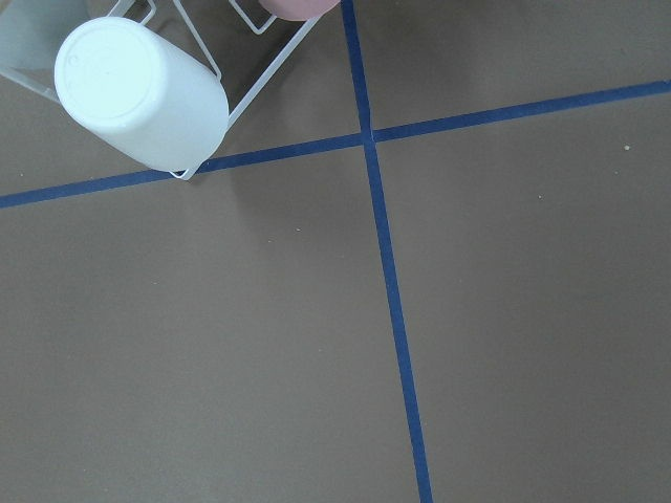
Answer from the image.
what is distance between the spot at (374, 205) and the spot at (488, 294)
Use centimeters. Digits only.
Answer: 11.4
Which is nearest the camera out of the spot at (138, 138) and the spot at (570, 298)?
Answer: spot at (138, 138)
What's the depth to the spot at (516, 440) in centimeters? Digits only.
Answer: 38.8
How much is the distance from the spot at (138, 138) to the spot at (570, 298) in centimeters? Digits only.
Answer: 32.8
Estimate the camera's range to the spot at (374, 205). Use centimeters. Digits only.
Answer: 38.8
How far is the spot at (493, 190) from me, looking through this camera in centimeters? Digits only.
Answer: 38.3
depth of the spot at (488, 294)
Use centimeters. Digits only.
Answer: 38.5
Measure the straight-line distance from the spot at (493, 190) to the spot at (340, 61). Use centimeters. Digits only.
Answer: 15.8
